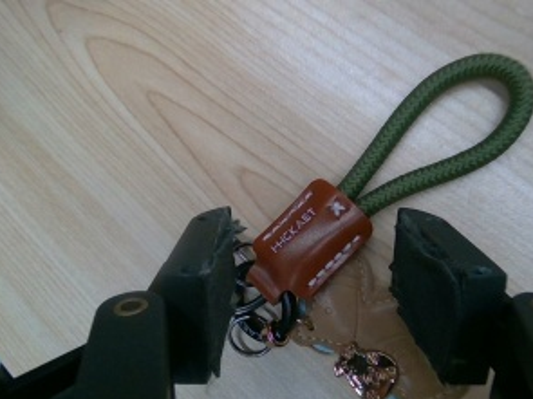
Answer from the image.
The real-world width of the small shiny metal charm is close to 0.018 m.
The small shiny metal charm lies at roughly 0.120 m from the camera.
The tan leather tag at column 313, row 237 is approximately 0.023 m in width.
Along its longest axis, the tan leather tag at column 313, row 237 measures 0.038 m.
